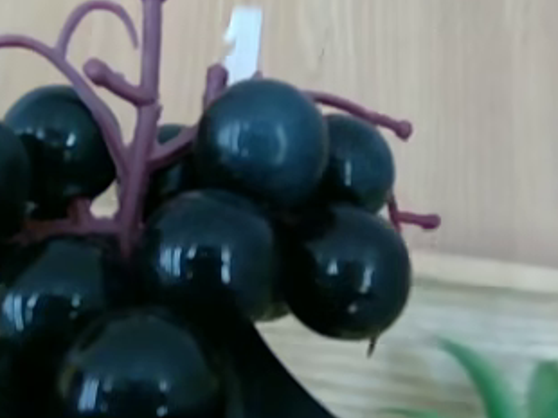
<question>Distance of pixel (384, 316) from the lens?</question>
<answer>114 millimeters</answer>
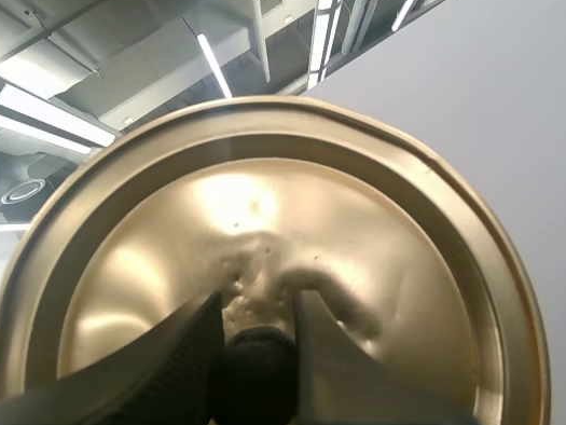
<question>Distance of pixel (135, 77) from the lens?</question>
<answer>2838 millimeters</answer>
